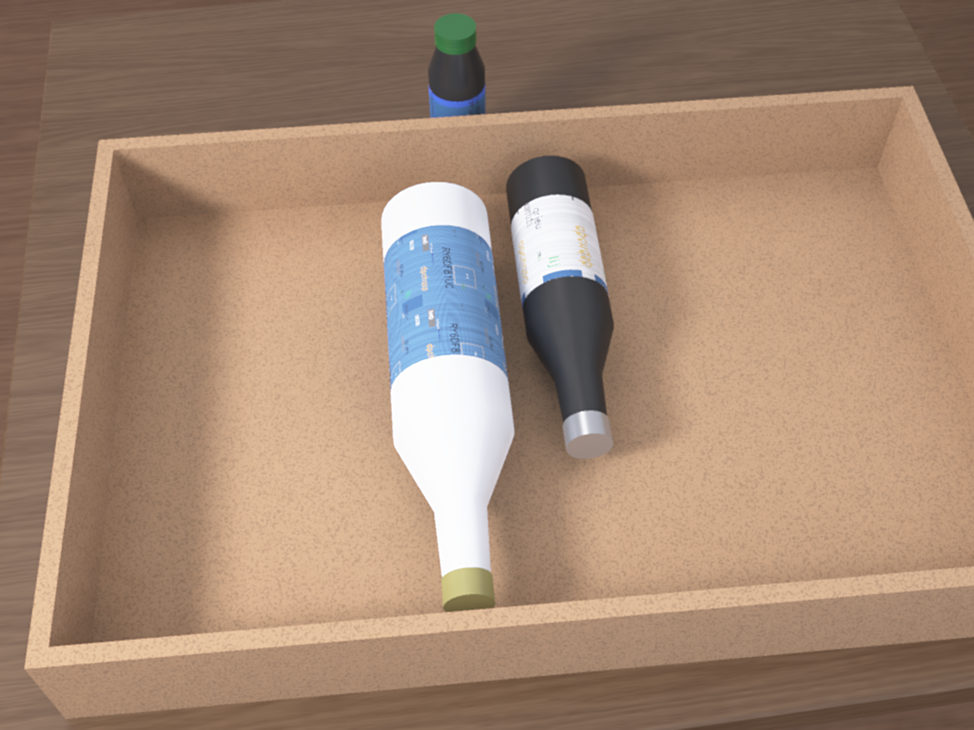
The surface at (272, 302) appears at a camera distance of 34 inches.
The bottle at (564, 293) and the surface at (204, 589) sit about 12 inches from each other.
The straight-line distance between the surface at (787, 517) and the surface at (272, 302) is 15 inches.
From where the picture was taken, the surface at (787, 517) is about 30 inches away.
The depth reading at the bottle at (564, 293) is 31 inches.
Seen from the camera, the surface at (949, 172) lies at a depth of 33 inches.
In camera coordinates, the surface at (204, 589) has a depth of 29 inches.
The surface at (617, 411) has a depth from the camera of 32 inches.
